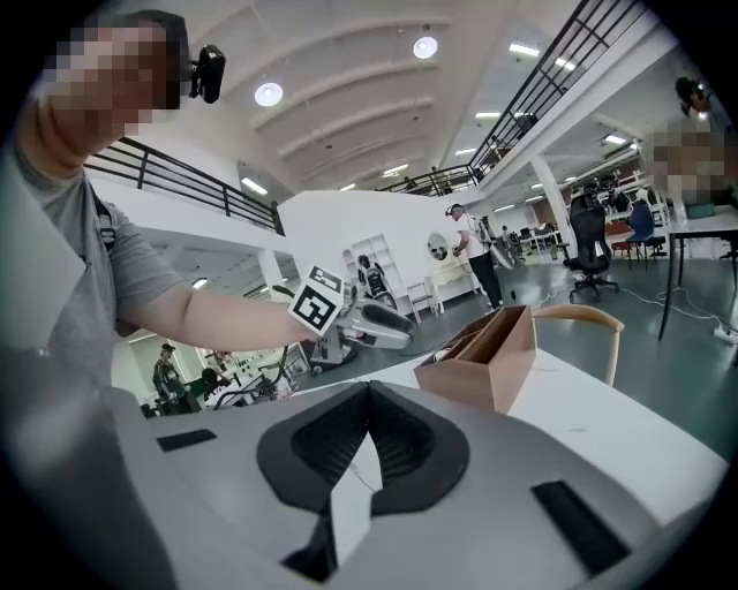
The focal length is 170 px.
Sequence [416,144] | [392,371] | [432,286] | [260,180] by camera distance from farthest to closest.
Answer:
[416,144] → [260,180] → [432,286] → [392,371]

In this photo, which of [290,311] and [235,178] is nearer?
[290,311]

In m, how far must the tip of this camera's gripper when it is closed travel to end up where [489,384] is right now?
0.17

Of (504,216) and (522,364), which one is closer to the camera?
(522,364)

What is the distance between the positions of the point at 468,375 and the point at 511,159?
497.2 cm

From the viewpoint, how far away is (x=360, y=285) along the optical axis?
347.0 cm

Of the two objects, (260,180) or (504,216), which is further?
(504,216)

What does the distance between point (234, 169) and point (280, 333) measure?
4.61 metres

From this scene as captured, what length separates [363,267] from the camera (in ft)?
9.40

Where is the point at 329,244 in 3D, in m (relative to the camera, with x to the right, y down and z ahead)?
(-0.877, -1.112, 3.502)

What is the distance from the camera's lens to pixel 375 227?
3.40 m

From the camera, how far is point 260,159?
11.298ft

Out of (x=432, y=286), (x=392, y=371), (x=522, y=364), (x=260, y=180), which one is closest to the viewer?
(x=522, y=364)

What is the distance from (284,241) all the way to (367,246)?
5.939 feet

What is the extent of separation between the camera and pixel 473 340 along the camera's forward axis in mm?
242

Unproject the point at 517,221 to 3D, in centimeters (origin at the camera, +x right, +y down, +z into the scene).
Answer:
(625.7, -327.9, 584.7)

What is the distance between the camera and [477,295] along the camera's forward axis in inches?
127.94

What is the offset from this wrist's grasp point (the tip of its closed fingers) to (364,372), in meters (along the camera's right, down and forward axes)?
(-0.069, 0.855, 1.915)

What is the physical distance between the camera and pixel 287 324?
28.5 centimetres

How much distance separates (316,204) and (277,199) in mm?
3617

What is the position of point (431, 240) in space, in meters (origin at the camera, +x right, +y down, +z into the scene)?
(1.239, -1.185, 3.368)

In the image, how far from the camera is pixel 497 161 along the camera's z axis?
3504 millimetres

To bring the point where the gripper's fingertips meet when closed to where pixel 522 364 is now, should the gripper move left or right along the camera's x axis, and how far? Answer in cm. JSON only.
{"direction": "right", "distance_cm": 25.9}

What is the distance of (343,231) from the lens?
344.9 cm

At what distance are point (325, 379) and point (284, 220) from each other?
3491 mm

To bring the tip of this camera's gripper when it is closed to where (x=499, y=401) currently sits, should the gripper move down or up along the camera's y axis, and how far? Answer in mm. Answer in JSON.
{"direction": "down", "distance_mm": 86}

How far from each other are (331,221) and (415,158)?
6.20 meters
